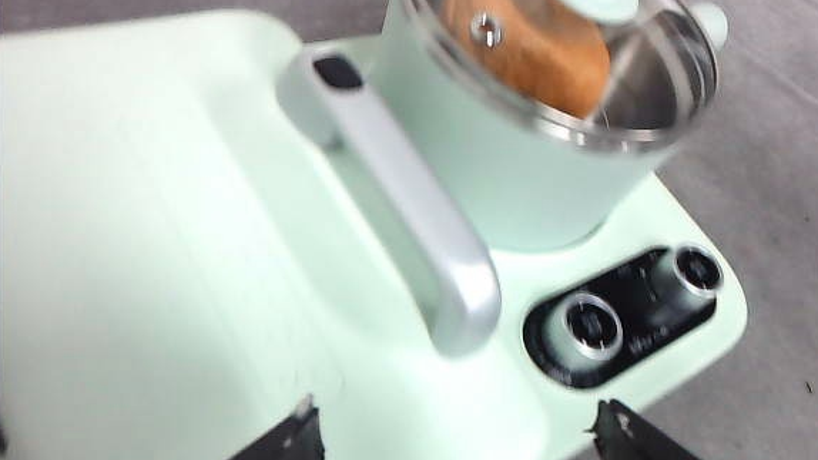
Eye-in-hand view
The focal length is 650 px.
How far is the orange-brown potato near (525, 42) displaced sideways from the gripper fingers?
(A) left: 2.8 cm (B) right: 2.8 cm
=> B
Still short of the orange-brown potato near (525, 42) after the jaws advance 30 cm straight ahead?
(A) No (B) Yes
=> A
In the eye-in-hand camera, how far vertically is the orange-brown potato near (525, 42) from the gripper's approach line?
(A) down: 6.4 cm (B) up: 6.4 cm
=> B
